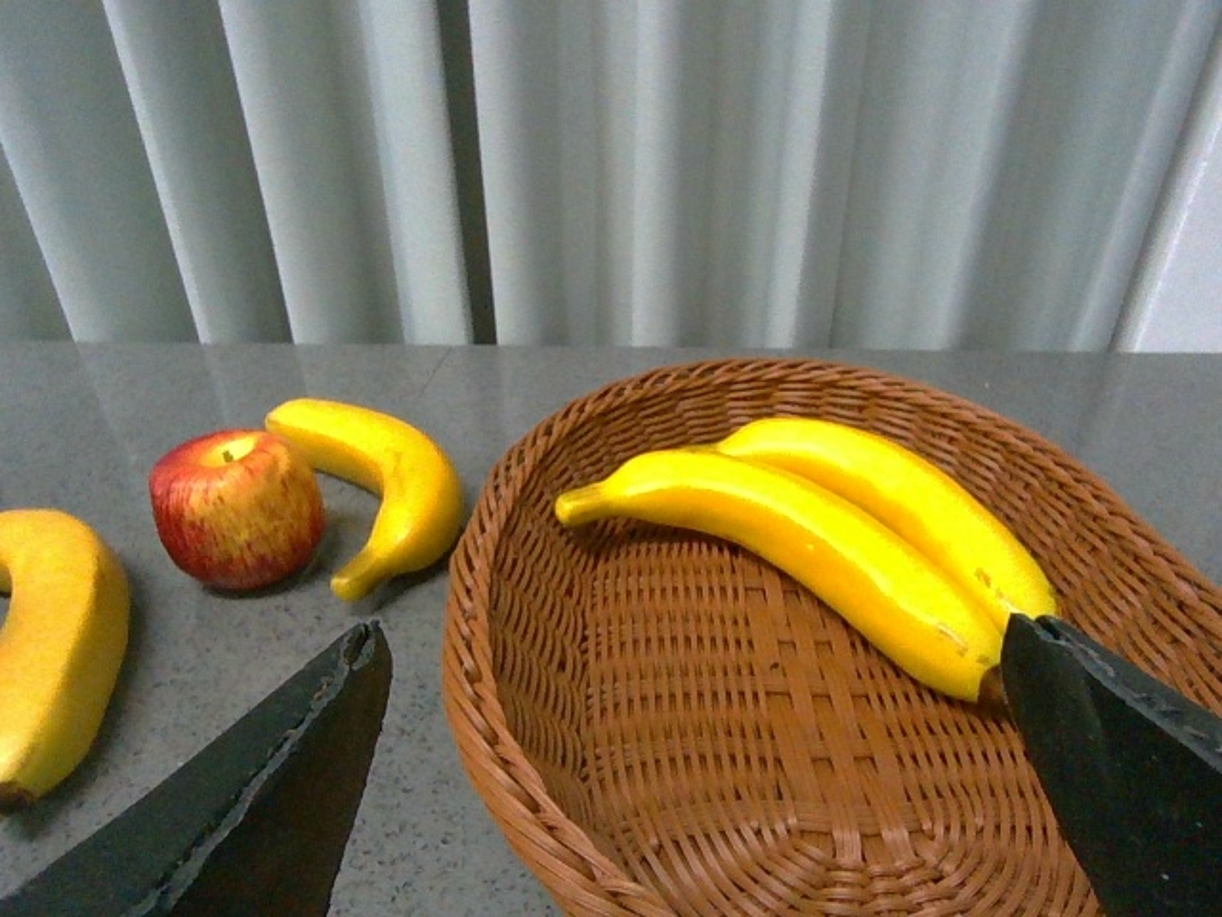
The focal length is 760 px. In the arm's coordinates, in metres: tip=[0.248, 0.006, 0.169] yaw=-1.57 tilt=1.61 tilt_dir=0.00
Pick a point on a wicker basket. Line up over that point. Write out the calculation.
Wicker basket: at (684, 744)
Spot straight below the gripper: below the picture
Gap right in the picture ≈ 0.014 m
Gap up in the picture ≈ 0.116 m
Picture right, in the arm's axes = (cos(yaw), sin(yaw)) = (cos(-1.57), sin(-1.57)) = (0.001, -1.000)
Picture up, in the arm's axes = (-sin(yaw), cos(yaw)) = (1.000, 0.001)
Move = gap right × picture right + gap up × picture up = 0.014 × (0.001, -1.000) + 0.116 × (1.000, 0.001) = (0.116, -0.014) m
Target = tip + move = (0.248, 0.006) + (0.116, -0.014) = (0.364, -0.008) m
Distance to move = √(0.116² + (-0.014)²) = 0.117 m
Lined up already (within 0.02 m)? 0.117 ≥ 0.02, so no
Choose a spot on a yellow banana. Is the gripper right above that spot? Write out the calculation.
Yellow banana: at (863, 467)
Spot straight below the gripper: below the picture
Gap right in the picture ≈ 0.109 m
Gap up in the picture ≈ 0.242 m
Picture right, in the arm's axes = (cos(yaw), sin(yaw)) = (cos(-1.57), sin(-1.57)) = (0.001, -1.000)
Picture up, in the arm's axes = (-sin(yaw), cos(yaw)) = (1.000, 0.001)
Move = gap right × picture right + gap up × picture up = 0.109 × (0.001, -1.000) + 0.242 × (1.000, 0.001) = (0.242, -0.109) m
Target = tip + move = (0.248, 0.006) + (0.242, -0.109) = (0.490, -0.103) m
Distance to move = √(0.242² + (-0.109)²) = 0.265 m
Lined up (within 0.02 m)? 0.265 ≥ 0.02, so no
